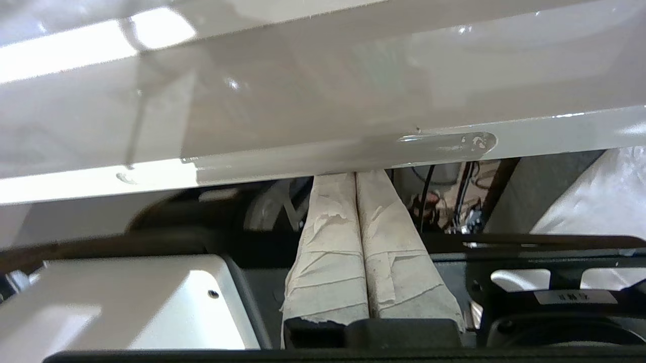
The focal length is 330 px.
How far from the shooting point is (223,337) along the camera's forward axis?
30.4cm

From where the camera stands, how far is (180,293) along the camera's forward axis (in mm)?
276

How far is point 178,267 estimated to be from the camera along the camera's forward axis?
30.5 cm

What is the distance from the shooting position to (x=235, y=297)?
1.012ft

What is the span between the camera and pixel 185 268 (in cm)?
30.1

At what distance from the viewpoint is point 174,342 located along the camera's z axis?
0.855ft

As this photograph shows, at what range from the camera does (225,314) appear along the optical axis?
300mm

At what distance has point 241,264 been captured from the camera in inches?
12.06

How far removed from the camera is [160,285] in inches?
11.21
